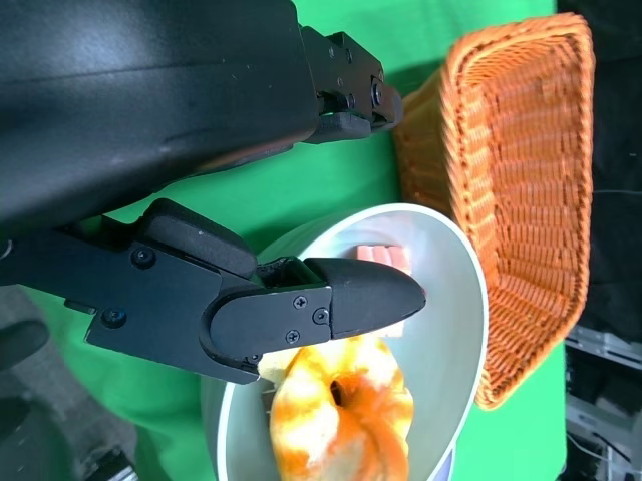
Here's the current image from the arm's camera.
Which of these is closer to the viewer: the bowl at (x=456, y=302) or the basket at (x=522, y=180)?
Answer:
bowl
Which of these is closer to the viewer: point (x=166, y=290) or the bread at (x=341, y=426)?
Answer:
point (x=166, y=290)
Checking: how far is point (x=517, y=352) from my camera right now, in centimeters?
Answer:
35.5
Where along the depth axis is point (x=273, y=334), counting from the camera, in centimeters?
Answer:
9.9
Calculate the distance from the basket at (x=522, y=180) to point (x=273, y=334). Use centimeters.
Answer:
35.8
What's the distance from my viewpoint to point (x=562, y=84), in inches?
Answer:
13.0
